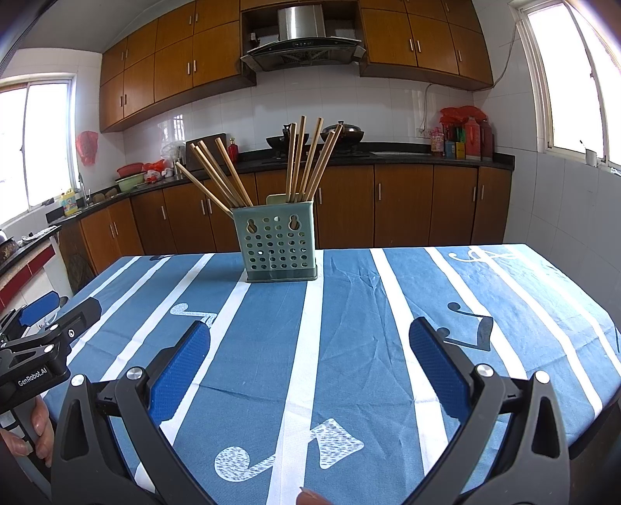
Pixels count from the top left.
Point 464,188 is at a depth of 137.3 cm.
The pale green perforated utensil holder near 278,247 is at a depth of 39.5 cm.
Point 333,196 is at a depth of 147.7 cm.
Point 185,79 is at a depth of 130.6 cm.
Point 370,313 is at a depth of 32.7 cm.
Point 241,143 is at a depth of 186.8 cm.
